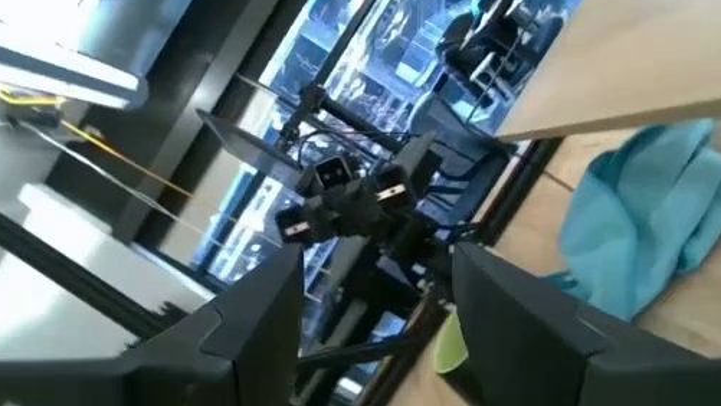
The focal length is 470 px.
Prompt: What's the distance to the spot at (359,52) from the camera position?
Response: 3.7 m.

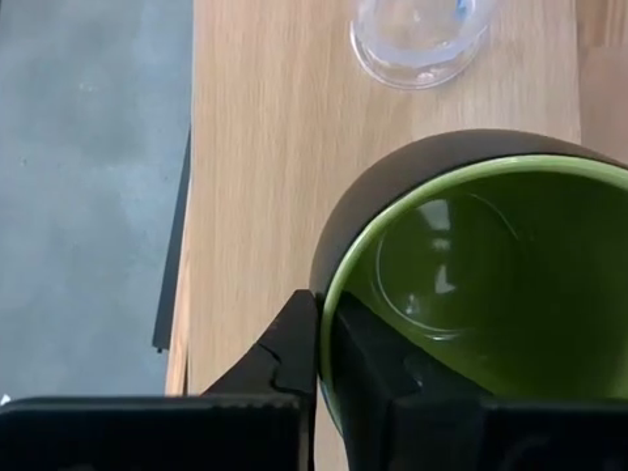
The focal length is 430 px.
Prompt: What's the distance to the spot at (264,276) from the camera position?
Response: 0.2 m.

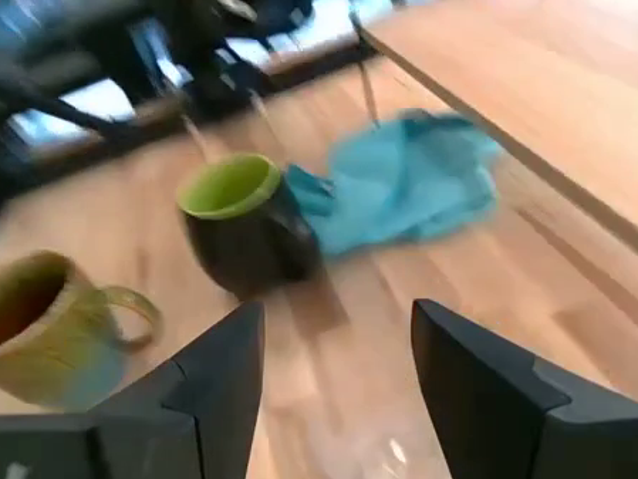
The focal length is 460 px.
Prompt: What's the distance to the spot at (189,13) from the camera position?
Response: 0.6 m.

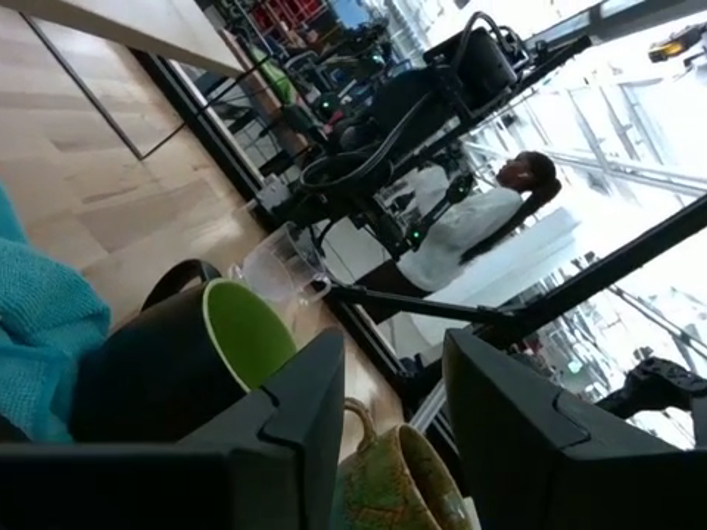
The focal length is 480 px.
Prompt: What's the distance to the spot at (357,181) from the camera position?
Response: 0.5 m.

